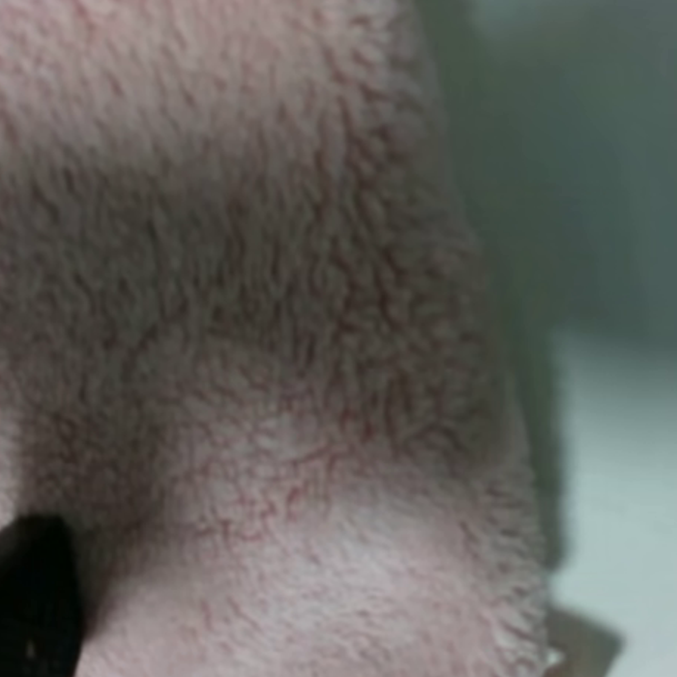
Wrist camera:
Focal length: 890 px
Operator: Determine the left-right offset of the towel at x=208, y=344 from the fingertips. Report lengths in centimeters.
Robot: left 2.5
